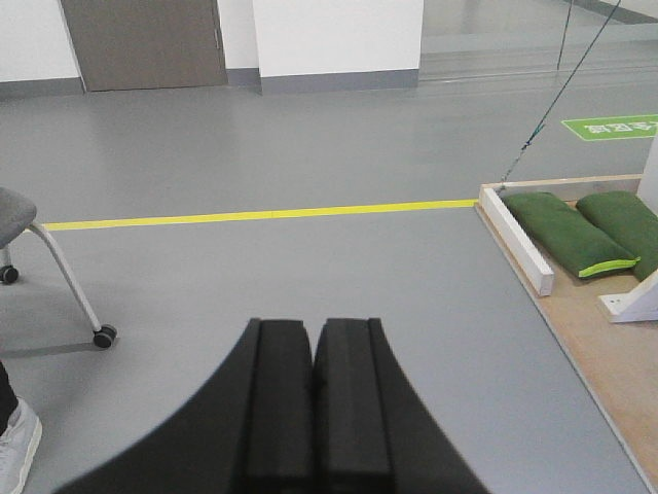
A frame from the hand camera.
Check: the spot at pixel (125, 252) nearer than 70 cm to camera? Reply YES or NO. NO
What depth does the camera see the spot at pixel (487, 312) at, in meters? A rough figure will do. 1.41 m, roughly.
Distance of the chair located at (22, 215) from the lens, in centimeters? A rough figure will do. I'd say 115 cm.
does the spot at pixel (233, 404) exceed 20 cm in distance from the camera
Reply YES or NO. NO
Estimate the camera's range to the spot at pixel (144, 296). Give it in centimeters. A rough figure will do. The depth is 157 cm.
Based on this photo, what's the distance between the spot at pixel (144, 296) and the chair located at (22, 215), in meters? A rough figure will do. About 0.50 m.
